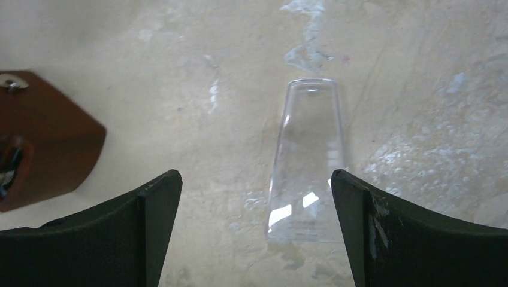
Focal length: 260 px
Operator: Lateral shift needed to align the end effector with the brown wooden pyramid metronome?
Robot: Looks like 16.7cm to the left.
